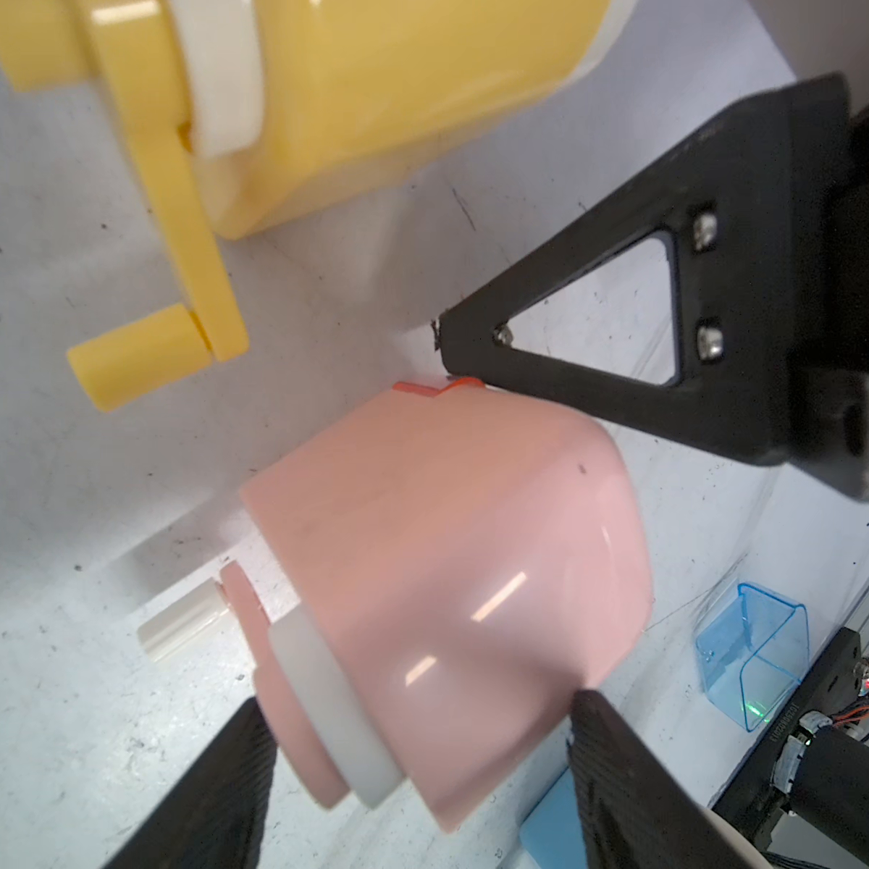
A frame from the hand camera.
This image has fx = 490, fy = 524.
1. Is the separation between the pink plastic pencil sharpener @ column 443, row 573 and the tool tip below 0.7 in?
(1) Yes (2) No
(2) No
